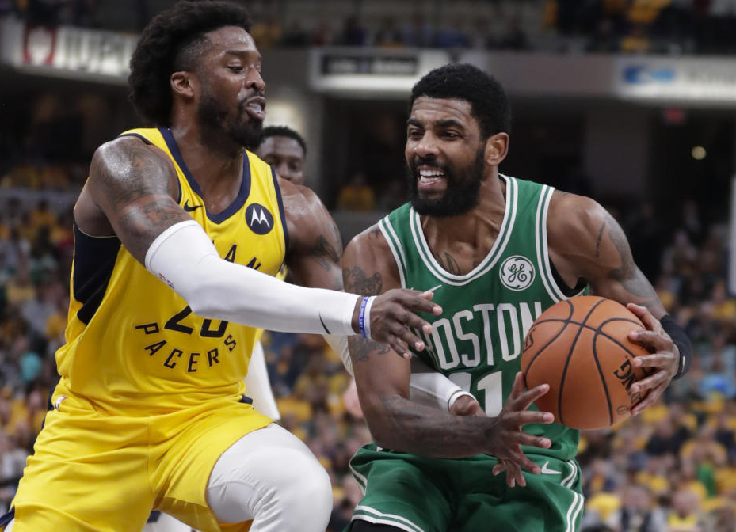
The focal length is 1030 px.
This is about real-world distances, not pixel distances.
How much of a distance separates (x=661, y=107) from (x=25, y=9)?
10.9 m

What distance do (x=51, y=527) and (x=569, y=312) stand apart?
173 cm

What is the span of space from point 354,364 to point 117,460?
0.83 metres

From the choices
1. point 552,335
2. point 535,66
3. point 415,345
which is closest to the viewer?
point 415,345

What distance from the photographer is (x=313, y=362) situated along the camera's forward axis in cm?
1175

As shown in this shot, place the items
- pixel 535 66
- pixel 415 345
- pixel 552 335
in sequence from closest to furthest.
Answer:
pixel 415 345 < pixel 552 335 < pixel 535 66

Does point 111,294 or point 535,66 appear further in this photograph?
point 535,66

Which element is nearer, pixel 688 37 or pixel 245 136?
pixel 245 136

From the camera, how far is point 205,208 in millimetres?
3373

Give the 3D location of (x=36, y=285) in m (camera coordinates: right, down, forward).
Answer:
(-4.47, 0.26, 13.83)

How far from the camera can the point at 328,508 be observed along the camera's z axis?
3.11 metres

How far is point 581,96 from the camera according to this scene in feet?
56.5

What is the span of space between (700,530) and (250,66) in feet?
21.3

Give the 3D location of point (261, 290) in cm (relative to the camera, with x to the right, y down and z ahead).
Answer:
(-29, 7, 276)

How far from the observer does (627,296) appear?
11.6ft

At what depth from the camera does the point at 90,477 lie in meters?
3.23

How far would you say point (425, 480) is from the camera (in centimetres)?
349

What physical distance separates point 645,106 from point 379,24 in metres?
4.96

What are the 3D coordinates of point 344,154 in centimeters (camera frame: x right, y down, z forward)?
(-46, -214, 1975)

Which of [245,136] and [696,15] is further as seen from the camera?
[696,15]

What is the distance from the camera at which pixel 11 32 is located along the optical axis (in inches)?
637

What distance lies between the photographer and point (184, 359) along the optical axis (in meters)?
3.36

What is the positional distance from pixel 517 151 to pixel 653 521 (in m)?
13.1
